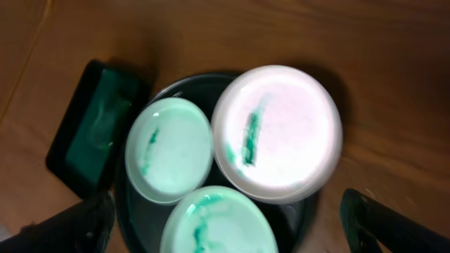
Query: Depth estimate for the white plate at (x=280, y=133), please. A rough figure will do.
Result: 13 inches.
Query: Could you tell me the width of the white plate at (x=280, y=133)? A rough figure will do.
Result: 7 inches.
